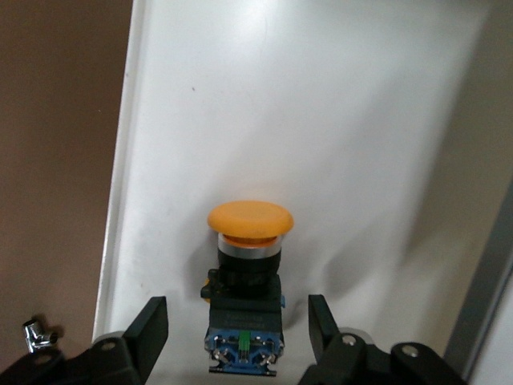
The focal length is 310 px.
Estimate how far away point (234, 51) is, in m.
0.14
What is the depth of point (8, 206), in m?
0.40
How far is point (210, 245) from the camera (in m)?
0.17
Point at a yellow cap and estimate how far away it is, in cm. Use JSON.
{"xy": [244, 220], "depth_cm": 13.3}
